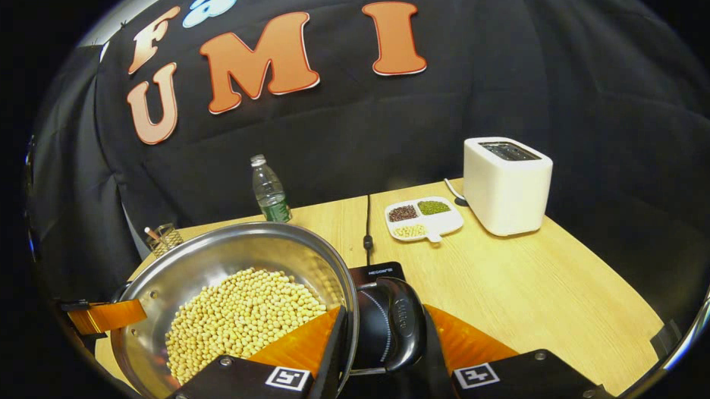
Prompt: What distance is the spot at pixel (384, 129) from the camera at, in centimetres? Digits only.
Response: 61.2

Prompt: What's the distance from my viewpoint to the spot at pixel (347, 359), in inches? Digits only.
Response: 3.7

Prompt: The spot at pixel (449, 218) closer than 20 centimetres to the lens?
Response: No

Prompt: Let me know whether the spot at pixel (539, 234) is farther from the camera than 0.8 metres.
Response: No

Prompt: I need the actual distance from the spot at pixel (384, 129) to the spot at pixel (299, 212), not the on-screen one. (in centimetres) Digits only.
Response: 32.7

